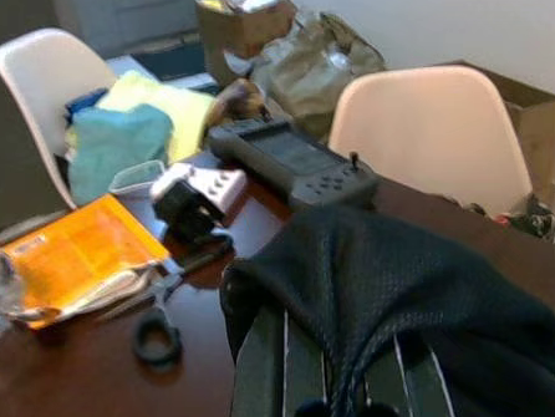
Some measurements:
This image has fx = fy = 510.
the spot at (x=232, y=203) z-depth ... 527mm.
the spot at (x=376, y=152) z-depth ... 727mm.
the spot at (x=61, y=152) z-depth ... 1084mm.
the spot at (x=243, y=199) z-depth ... 531mm.
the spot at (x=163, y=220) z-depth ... 480mm.
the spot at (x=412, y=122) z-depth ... 723mm.
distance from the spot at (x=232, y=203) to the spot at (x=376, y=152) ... 287mm.
